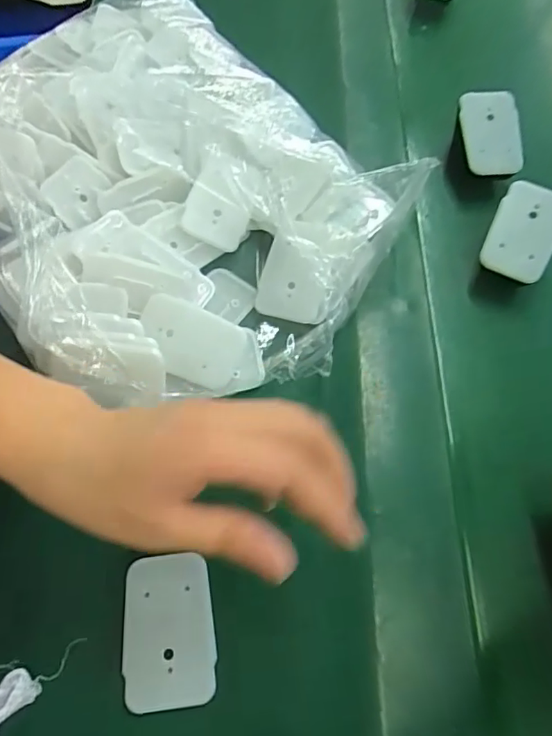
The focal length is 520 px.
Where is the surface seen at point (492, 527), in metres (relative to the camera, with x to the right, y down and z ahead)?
(0.130, 0.096, 0.311)

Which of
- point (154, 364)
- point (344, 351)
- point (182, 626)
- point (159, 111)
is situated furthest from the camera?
point (159, 111)

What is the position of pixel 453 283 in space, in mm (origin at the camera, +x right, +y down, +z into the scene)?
(125, -60, 365)

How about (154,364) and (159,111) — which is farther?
(159,111)

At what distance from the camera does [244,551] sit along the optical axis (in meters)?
0.204

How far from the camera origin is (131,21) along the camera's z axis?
0.395 meters

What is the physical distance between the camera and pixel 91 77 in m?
0.359

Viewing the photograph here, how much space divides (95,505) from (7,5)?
887 mm

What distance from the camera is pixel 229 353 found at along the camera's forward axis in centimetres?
32.5

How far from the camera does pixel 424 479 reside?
291mm

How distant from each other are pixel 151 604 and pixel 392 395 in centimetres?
18.0

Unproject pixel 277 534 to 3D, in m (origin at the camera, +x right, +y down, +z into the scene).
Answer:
(0.001, 0.066, 0.204)

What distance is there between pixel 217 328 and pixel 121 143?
0.475 feet

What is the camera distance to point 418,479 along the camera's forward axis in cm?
29.2

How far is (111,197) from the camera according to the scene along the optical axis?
0.353 meters

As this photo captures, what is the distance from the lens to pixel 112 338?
0.301m

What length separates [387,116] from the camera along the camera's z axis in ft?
1.441

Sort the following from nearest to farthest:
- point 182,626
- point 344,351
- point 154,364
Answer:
point 182,626
point 154,364
point 344,351

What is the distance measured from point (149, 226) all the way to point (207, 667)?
0.861 ft

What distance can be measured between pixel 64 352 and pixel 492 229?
281 mm

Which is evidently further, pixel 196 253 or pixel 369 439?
pixel 196 253

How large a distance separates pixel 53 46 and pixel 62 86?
0.196 feet

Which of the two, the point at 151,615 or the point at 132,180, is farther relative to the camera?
the point at 132,180
